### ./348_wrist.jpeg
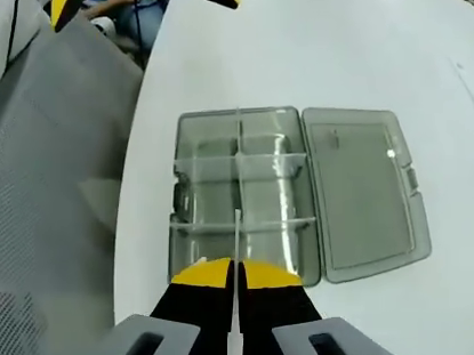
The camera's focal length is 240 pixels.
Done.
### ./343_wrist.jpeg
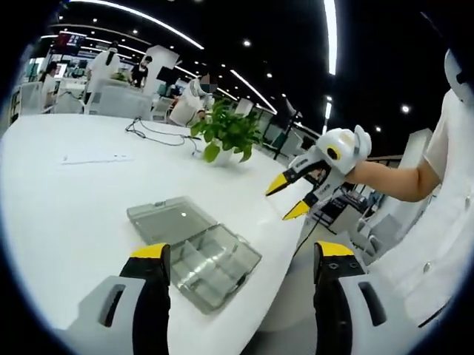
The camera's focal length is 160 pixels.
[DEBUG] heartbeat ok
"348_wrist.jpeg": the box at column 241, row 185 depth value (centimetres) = 24
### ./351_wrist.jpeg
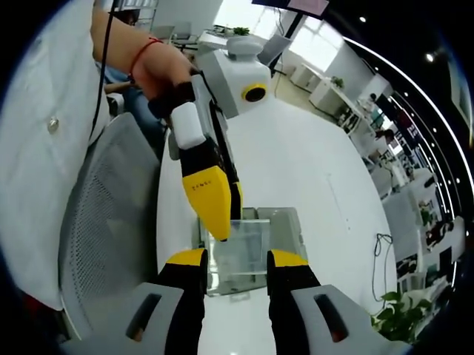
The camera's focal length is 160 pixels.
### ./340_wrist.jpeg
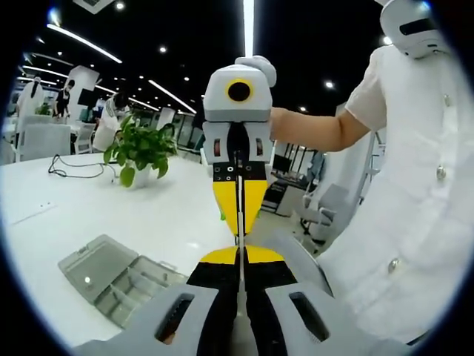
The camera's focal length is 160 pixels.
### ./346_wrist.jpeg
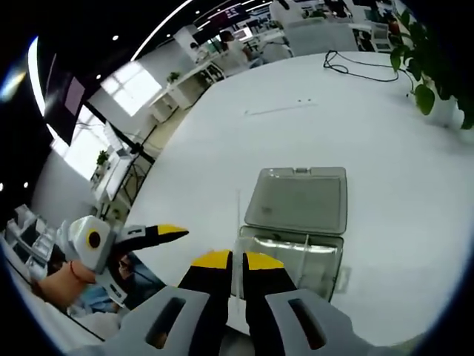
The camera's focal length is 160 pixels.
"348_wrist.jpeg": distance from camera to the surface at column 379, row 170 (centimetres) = 21
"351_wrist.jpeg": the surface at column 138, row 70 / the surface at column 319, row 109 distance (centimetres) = 416
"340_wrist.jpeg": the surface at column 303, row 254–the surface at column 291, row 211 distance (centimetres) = 304
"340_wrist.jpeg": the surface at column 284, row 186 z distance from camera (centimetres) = 310
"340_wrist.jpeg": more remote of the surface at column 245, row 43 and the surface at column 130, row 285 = surface at column 245, row 43
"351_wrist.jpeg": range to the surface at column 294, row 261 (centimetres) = 8
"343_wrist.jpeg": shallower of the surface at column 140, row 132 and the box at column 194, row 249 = box at column 194, row 249
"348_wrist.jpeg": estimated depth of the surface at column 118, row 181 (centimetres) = 29
